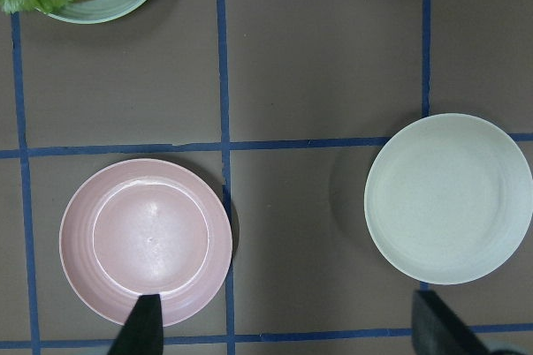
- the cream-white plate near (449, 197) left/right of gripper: Right.
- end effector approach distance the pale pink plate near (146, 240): 33.4 centimeters.
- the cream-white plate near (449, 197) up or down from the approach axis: Down.
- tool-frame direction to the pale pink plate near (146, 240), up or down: Down.
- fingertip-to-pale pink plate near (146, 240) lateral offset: 14.5 centimeters left.
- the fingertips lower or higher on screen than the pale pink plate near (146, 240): Lower.
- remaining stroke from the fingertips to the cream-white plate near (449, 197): 34.1 centimeters.
